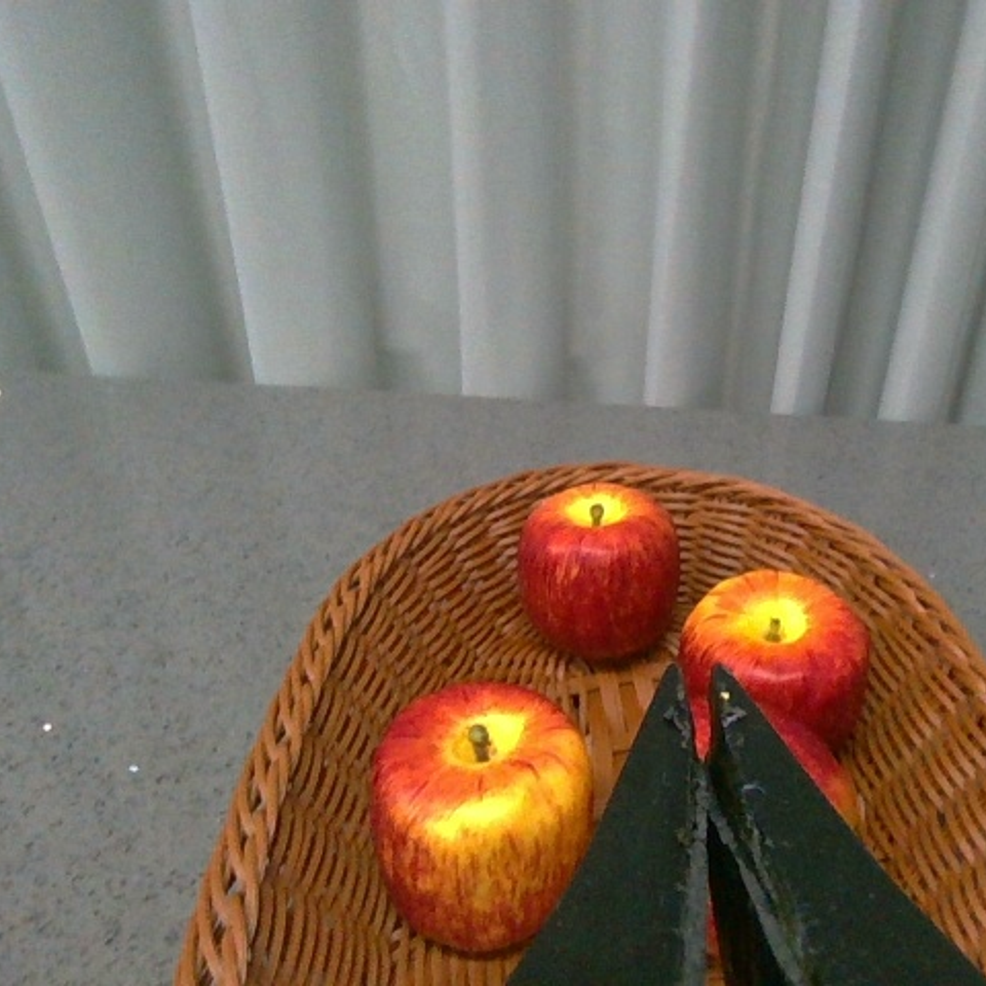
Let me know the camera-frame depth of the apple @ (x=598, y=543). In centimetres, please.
Approx. 32.1 cm
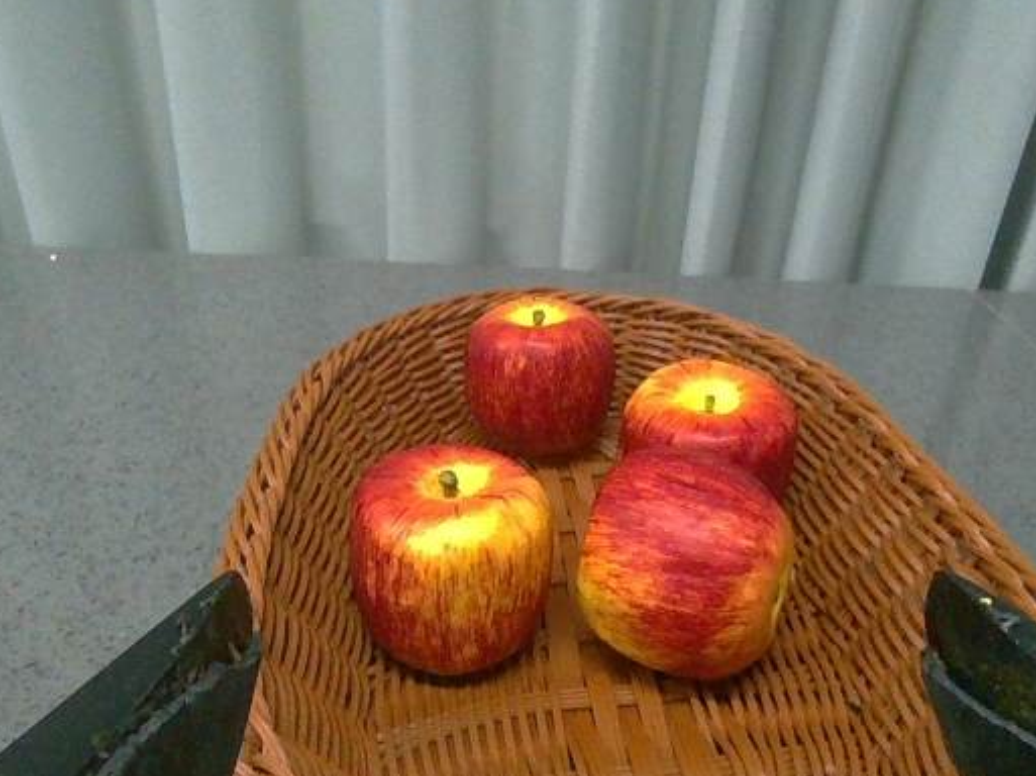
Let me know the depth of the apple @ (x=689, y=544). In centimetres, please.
Approx. 23.7 cm
